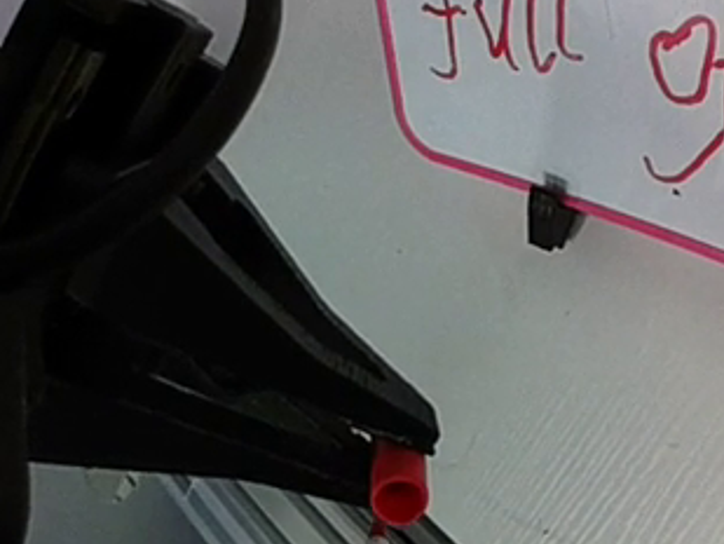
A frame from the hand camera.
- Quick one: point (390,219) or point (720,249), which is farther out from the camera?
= point (390,219)
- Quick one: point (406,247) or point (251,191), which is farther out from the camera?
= point (251,191)
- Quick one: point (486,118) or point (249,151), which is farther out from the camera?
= point (249,151)
